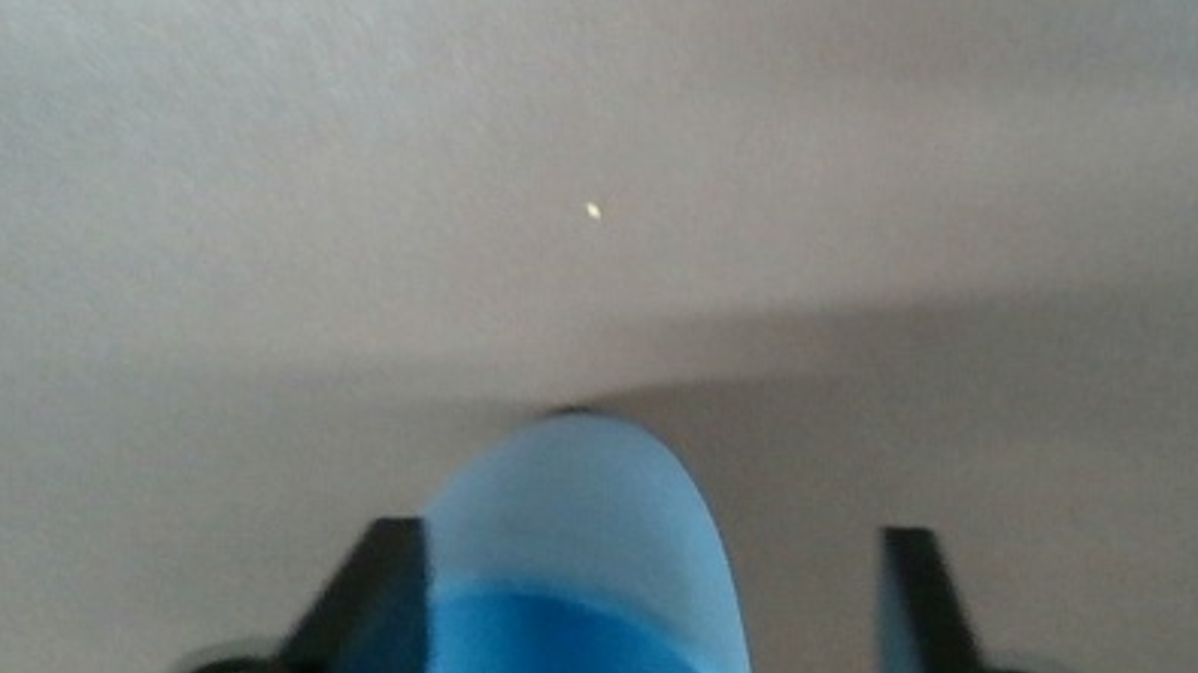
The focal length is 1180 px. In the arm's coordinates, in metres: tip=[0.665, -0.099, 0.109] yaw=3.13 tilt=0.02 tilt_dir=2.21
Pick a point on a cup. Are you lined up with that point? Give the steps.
Cup: at (644, 592)
Spot straight below the gripper: (676, 397)
Error right in the image ~ -0.002 m
Error up in the image ~ -0.006 m
Image right, in the arm's axes = (cos(yaw), sin(yaw)) = (cos(3.13), sin(3.13)) = (-1.000, 0.012)
Image up, in the arm's axes = (-sin(yaw), cos(yaw)) = (-0.012, -1.000)
Move = error right * image right + error up * image up = -0.002 * (-1.000, 0.012) + (-0.006) * (-0.012, -1.000) = (0.002, 0.006) m
Target = tip + move = (0.665, -0.099) + (0.002, 0.006) = (0.667, -0.093) m
Length of the move = sqrt(0.002**2 + 0.006**2) = 0.006 m
Lined up (within 0.02 m)? 0.006 < 0.02, so yes
